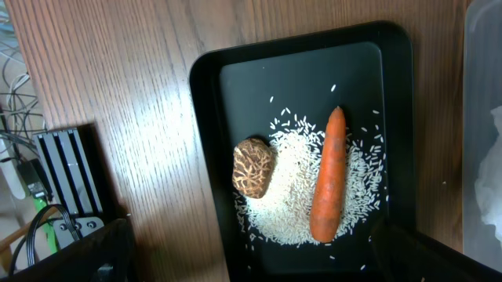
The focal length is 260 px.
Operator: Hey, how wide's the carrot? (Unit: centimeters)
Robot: Approximately 2.4 cm
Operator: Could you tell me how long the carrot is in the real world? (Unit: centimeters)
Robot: Approximately 13.3 cm
